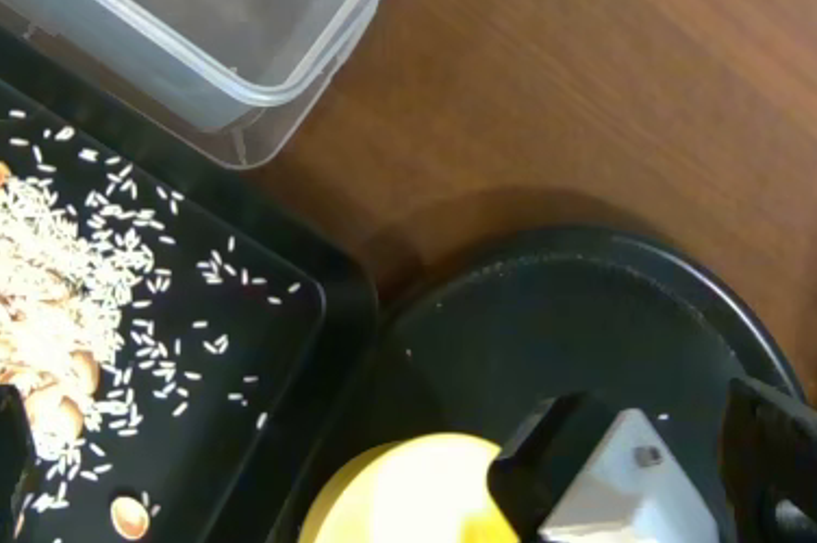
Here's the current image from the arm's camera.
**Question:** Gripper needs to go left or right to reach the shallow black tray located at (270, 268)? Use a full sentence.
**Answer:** The shallow black tray located at (270, 268) is positioned to the gripper's left.

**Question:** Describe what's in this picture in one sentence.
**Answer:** A wooden table holds a black tray with white rice-like grains and some brown nut-like pieces, a clear plastic container, and a round black dish with a yellow object by the gripper.

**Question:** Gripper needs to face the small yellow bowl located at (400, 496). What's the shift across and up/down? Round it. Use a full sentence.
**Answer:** Relative to where the gripper currently aims, the small yellow bowl located at (400, 496) lies 0in to the right and 7in down.

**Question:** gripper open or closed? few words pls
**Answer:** looks open

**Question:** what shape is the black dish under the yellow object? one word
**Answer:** round

